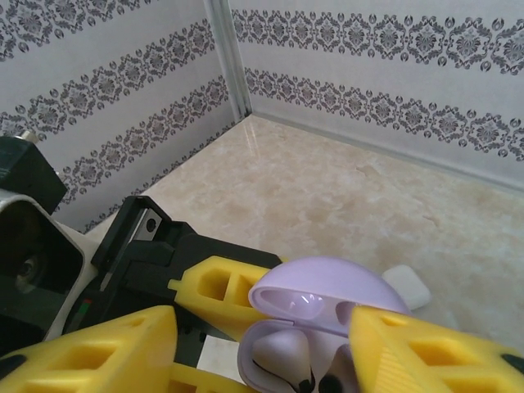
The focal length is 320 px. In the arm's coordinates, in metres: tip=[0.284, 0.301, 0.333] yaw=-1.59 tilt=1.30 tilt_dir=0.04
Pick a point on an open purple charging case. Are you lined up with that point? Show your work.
Open purple charging case: at (327, 286)
Spot straight below the gripper: (267, 330)
Offset right in the image: about 0.019 m
Offset up in the image: about 0.002 m
Image right, in the arm's axes = (cos(yaw), sin(yaw)) = (cos(-1.59), sin(-1.59)) = (-0.019, -1.000)
Image up, in the arm's axes = (-sin(yaw), cos(yaw)) = (1.000, -0.019)
Move = offset right * image right + offset up * image up = 0.019 * (-0.019, -1.000) + 0.002 * (1.000, -0.019) = (0.002, -0.019) m
Goal = tip + move = (0.284, 0.301) + (0.002, -0.019) = (0.286, 0.282) m
Distance to move = sqrt(0.002^2 + (-0.019)^2) = 0.019 m
Lined up (within 0.02 m)? 0.019 < 0.02, so yes
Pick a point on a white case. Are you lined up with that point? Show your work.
White case: at (407, 285)
Spot straight below the gripper: (267, 330)
Offset right in the image: about 0.132 m
Offset up in the image: about 0.188 m
Image right, in the arm's axes = (cos(yaw), sin(yaw)) = (cos(-1.59), sin(-1.59)) = (-0.019, -1.000)
Image up, in the arm's axes = (-sin(yaw), cos(yaw)) = (1.000, -0.019)
Move = offset right * image right + offset up * image up = 0.132 * (-0.019, -1.000) + 0.188 * (1.000, -0.019) = (0.185, -0.136) m
Goal = tip + move = (0.284, 0.301) + (0.185, -0.136) = (0.469, 0.165) m
Distance to move = sqrt(0.185^2 + (-0.136)^2) = 0.230 m
Lined up (within 0.02 m)? 0.230 >= 0.02, so no
